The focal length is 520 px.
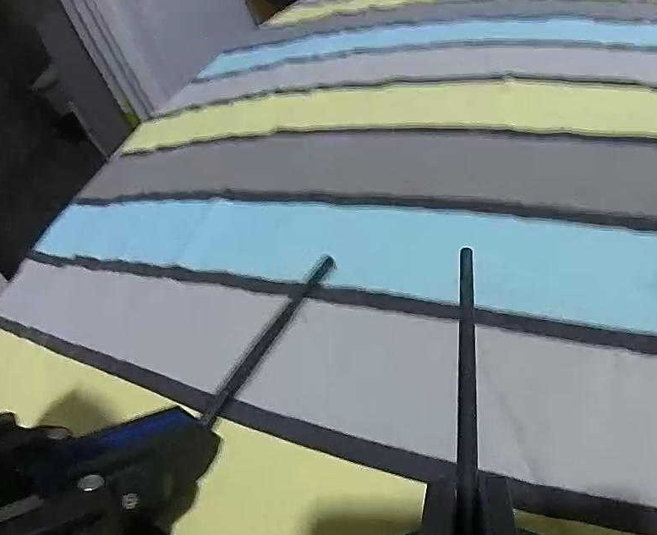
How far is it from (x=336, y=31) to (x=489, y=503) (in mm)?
394

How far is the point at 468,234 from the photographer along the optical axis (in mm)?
183

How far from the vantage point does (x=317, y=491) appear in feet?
0.454

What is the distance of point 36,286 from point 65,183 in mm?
2597

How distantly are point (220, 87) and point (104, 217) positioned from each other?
0.146 m

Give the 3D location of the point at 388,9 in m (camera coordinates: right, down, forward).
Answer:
(0.038, -0.221, 0.406)

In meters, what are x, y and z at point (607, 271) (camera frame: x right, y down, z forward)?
(0.088, -0.001, 0.149)

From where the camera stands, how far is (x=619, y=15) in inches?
11.09

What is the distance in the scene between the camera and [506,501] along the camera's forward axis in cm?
9.5

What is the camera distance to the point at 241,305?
206 mm

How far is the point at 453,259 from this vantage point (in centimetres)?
17.8

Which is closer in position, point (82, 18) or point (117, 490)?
point (117, 490)

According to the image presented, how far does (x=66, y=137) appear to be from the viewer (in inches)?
109.26

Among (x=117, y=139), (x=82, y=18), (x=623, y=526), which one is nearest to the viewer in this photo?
(x=623, y=526)

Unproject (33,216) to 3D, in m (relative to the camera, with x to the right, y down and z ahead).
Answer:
(-1.619, -0.342, 2.496)

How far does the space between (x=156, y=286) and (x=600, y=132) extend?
21.2 centimetres

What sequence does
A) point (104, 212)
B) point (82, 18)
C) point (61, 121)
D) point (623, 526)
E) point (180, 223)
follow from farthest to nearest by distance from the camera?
point (61, 121) > point (82, 18) > point (104, 212) > point (180, 223) > point (623, 526)

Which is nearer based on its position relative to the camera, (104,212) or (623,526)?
(623,526)

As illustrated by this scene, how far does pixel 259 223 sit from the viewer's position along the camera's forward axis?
0.240 m

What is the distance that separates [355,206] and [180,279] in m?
0.086

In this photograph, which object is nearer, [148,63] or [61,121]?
[148,63]

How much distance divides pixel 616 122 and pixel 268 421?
0.188 metres

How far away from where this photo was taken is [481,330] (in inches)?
6.02
